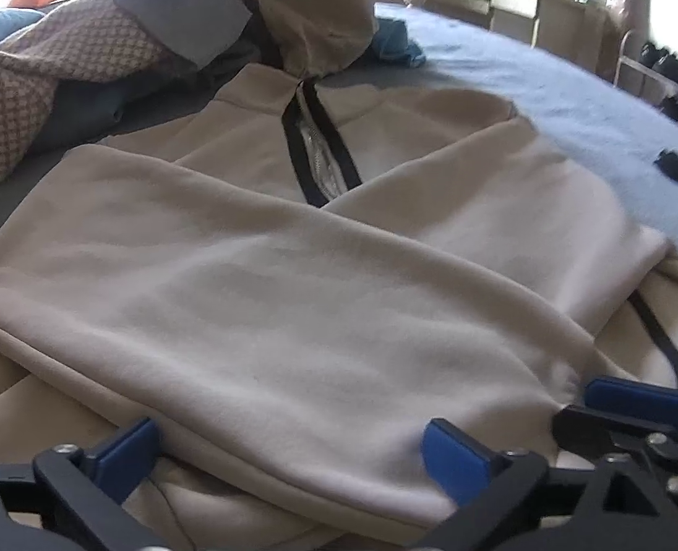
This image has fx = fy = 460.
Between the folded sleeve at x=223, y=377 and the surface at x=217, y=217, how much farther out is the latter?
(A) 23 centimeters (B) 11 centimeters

B

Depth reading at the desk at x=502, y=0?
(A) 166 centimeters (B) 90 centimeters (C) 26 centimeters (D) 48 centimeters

A

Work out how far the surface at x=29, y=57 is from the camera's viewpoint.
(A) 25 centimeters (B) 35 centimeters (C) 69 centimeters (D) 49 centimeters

B

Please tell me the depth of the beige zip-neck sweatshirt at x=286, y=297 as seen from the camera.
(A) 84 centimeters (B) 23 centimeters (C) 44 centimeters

B

